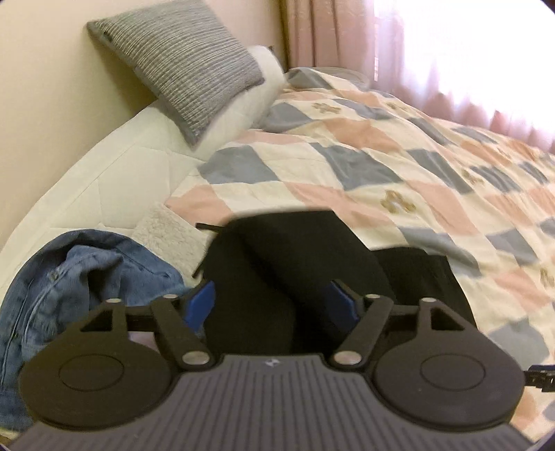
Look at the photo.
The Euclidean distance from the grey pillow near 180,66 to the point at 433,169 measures 63 cm.
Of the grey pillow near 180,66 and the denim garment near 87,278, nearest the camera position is the denim garment.
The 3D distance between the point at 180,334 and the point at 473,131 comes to 109 cm.
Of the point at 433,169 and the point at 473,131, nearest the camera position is the point at 433,169.
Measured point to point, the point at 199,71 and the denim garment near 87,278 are 49 cm apart.
